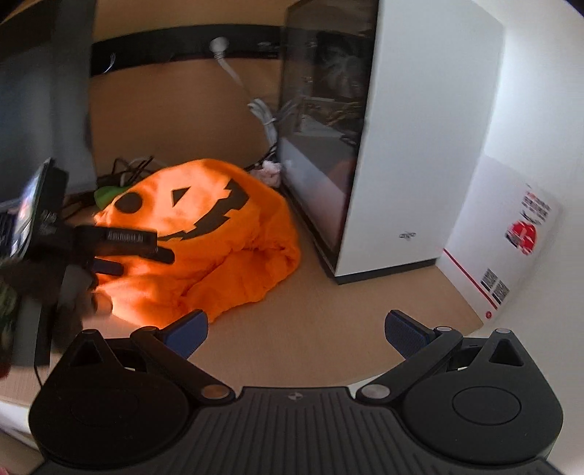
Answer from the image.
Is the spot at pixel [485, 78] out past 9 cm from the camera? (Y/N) Y
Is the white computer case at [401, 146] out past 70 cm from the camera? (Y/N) N
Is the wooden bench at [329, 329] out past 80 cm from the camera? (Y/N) N
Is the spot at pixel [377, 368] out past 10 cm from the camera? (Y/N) Y
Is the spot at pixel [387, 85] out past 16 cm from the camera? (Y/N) Y
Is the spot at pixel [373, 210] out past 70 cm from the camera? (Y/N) N
